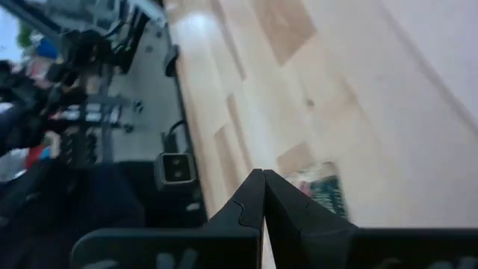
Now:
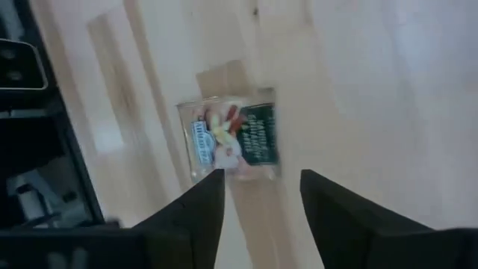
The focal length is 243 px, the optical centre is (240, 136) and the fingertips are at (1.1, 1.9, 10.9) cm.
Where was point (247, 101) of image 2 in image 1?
[314, 175]
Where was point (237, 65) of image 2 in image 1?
[303, 146]
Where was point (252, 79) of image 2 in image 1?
[316, 156]
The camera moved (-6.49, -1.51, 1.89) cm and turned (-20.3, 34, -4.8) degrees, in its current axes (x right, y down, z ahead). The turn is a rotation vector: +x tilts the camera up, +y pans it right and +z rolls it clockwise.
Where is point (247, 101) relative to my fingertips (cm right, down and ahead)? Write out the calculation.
In image 1: (314, 175)
Lens distortion: small
Without the rotation = (314, 175) rotated by (20.3, -34, 4.8) degrees = (164, 85)
Shift in x = 164 - 247 = -83 px
Pixels from centre = 164 - 240 = -76 px
Depth = (focal length * move right - pixels from centre * move ahead) / shift = (243 * (-6.49) - (-76) * 1.89) / (-83) = (-1577.07 - (-143.64)) / (-83) = -1433.43 / (-83) = 17.3 cm
Right of the camera = (x - centre x) * depth / focal length = (247 - 240) * 17.3 / 243 = 0.5 cm
Down from the camera = (y - centre y) * depth / focal length = (101 - 136) * 17.3 / 243 = -2.5 cm
From the fingertips = (right, down, depth) - fingertips = (0.5, -2.5, 17.3) - (1.1, 1.9, 10.9) = (-0.6, -4.4, 6.4) cm
Between the fingers? no
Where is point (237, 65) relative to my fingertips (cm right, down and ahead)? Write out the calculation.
In image 1: (303, 146)
Lens distortion: small
Without the rotation = (303, 146) rotated by (20.3, -34, 4.8) degrees = (155, 53)
Shift in x = 155 - 237 = -82 px
Pixels from centre = 155 - 240 = -85 px
Depth = (focal length * move right - pixels from centre * move ahead) / shift = (243 * (-6.49) - (-85) * 1.89) / (-82) = (-1577.07 - (-160.65)) / (-82) = -1416.42 / (-82) = 17.3 cm
Right of the camera = (x - centre x) * depth / focal length = (237 - 240) * 17.3 / 243 = -0.2 cm
Down from the camera = (y - centre y) * depth / focal length = (65 - 136) * 17.3 / 243 = -5.1 cm
From the fingertips = (right, down, depth) - fingertips = (-0.2, -5.1, 17.3) - (1.1, 1.9, 10.9) = (-1.3, -7.0, 6.4) cm
Between the fingers? no
